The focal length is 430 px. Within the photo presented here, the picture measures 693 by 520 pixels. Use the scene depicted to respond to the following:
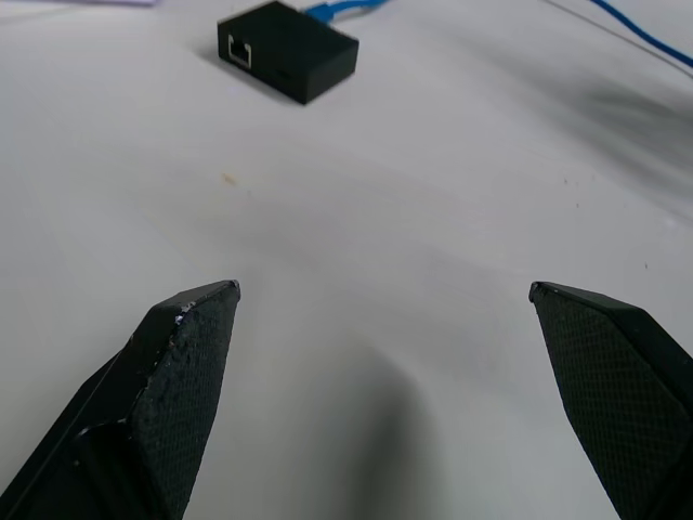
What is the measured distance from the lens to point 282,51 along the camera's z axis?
7.67 inches

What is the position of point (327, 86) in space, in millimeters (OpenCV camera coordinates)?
(-9, -86, 208)

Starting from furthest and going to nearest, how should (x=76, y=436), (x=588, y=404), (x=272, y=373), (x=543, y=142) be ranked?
(x=543, y=142)
(x=272, y=373)
(x=588, y=404)
(x=76, y=436)

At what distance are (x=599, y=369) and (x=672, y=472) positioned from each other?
0.019 m

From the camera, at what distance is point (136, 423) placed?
2.24 inches

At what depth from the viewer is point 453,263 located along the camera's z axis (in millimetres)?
144

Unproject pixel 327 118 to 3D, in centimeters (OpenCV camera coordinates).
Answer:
(-0.8, -6.6, 19.7)

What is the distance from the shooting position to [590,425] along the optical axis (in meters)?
0.077

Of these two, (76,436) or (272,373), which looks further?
(272,373)

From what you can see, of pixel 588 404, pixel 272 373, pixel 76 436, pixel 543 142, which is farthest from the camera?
pixel 543 142

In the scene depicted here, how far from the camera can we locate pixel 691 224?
0.657ft

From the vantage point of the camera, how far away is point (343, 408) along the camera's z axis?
0.362 ft

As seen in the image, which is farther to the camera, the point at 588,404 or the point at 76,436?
the point at 588,404

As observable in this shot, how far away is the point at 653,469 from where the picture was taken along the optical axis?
0.201ft

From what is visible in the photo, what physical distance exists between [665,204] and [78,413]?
0.815ft

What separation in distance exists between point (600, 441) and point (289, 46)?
7.71 inches

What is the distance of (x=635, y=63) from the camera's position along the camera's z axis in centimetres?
31.5

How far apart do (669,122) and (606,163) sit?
0.089m

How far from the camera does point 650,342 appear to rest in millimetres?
67

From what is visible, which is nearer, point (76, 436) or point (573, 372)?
point (76, 436)

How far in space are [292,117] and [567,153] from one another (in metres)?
0.140

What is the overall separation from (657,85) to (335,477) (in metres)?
0.347

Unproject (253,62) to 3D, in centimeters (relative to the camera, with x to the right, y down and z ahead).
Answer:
(-4.3, -9.4, 20.0)
